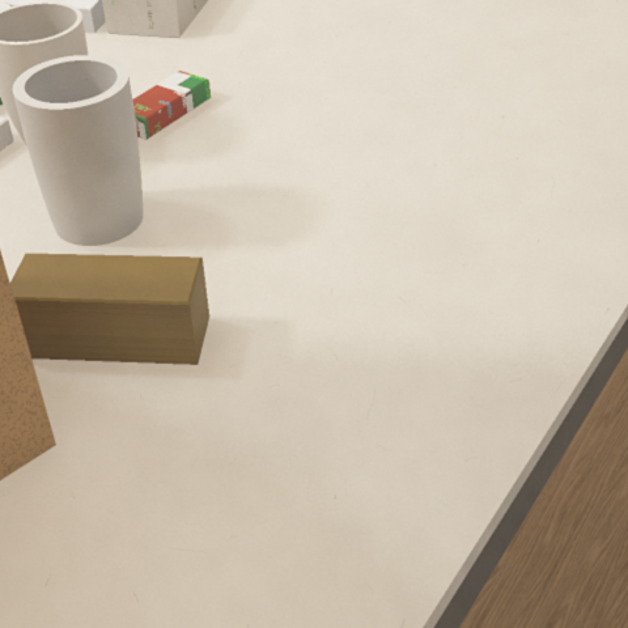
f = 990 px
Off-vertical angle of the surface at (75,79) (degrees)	0 deg
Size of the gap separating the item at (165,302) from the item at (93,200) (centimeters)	4.2 centimeters
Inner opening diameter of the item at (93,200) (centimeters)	3.7 centimeters
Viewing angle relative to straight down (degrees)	50 deg
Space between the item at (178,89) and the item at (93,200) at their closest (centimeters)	4.7 centimeters
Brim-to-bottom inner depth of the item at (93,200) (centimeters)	6.4 centimeters
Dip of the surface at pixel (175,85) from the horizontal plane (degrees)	0 deg
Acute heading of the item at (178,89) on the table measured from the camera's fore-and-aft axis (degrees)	36 deg
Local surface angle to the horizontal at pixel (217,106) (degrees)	0 deg
